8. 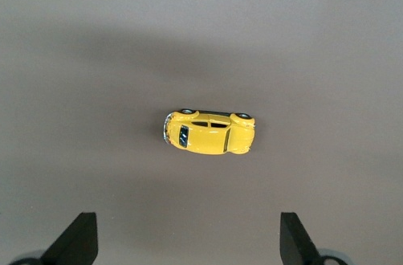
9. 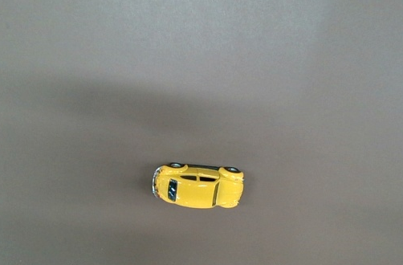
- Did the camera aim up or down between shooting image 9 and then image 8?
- down
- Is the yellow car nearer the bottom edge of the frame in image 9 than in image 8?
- yes
